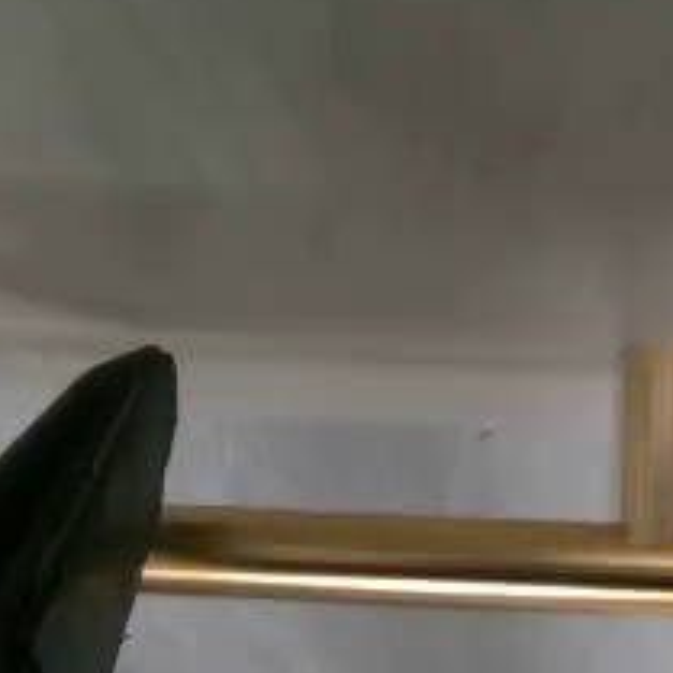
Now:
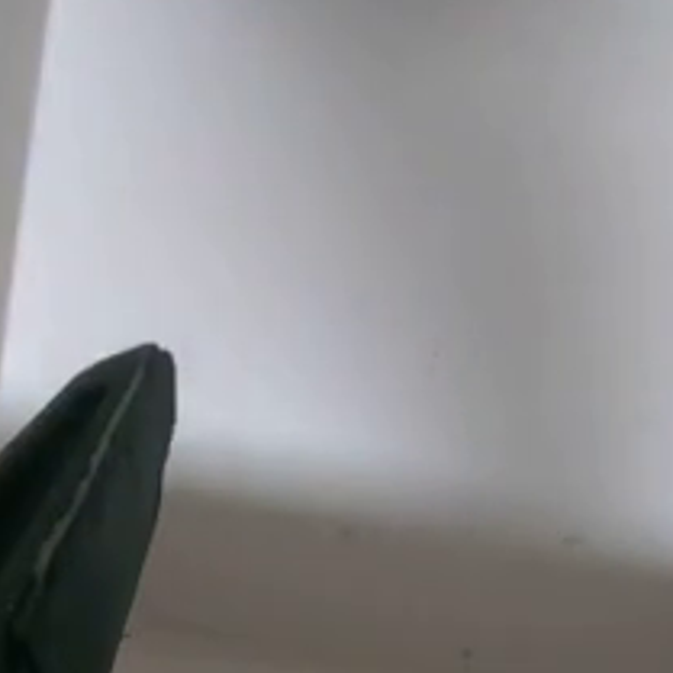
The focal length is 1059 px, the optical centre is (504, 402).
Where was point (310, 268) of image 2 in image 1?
out of view
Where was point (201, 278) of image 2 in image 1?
out of view
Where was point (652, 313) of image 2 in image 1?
out of view
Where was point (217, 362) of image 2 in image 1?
out of view
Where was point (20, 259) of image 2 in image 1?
out of view
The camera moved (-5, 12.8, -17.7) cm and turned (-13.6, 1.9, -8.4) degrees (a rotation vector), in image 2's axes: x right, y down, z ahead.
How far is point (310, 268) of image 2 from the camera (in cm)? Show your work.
In image 1: out of view, so can't triangulate
Depth: about 39.1 cm
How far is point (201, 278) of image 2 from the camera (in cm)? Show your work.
In image 1: out of view, so can't triangulate
Depth: about 38.7 cm
